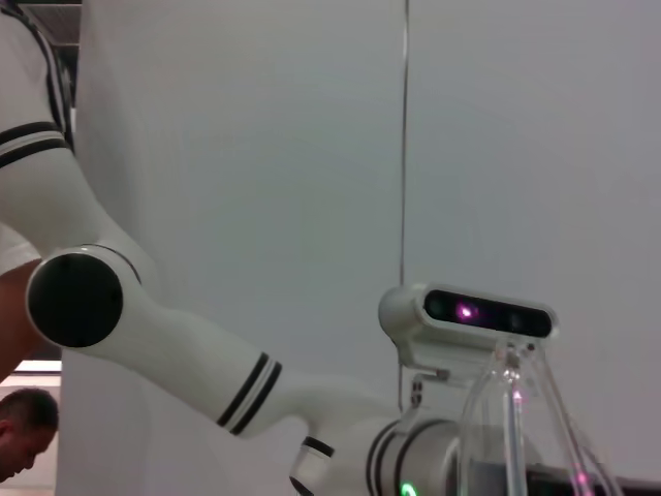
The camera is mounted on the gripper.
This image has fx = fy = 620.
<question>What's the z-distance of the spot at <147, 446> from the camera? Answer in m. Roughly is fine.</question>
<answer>approximately 0.67 m</answer>
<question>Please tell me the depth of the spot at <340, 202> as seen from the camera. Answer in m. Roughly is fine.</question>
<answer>approximately 0.70 m</answer>
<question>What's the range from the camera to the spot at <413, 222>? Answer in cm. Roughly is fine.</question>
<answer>approximately 70 cm</answer>
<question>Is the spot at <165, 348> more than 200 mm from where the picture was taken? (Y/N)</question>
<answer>Y</answer>
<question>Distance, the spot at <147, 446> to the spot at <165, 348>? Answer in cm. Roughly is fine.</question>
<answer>approximately 30 cm</answer>
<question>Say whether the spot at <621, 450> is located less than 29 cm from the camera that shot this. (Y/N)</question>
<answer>N</answer>
